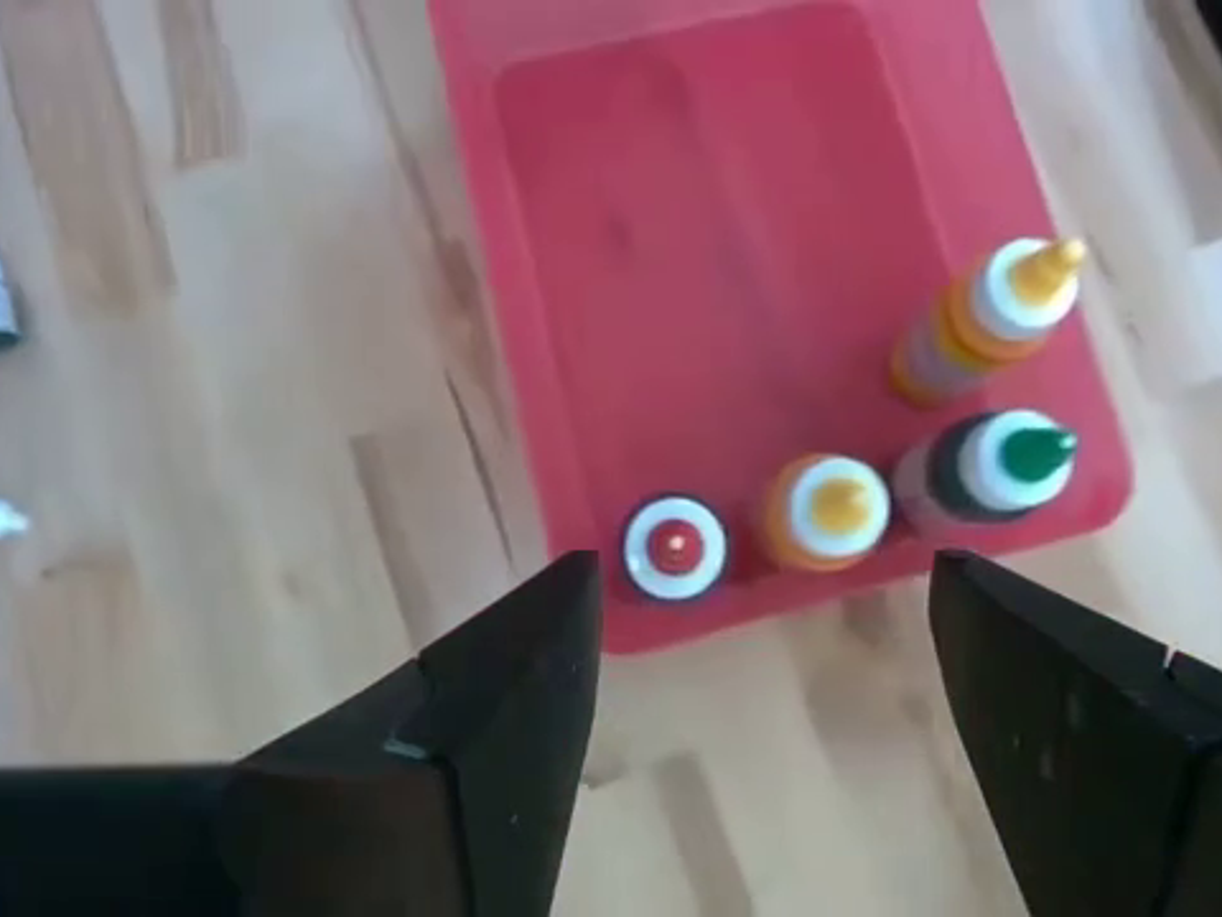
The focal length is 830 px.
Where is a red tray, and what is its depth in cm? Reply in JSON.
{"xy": [752, 166], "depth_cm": 34.4}
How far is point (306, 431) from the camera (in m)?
0.32
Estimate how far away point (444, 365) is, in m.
0.33
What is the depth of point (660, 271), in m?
0.34
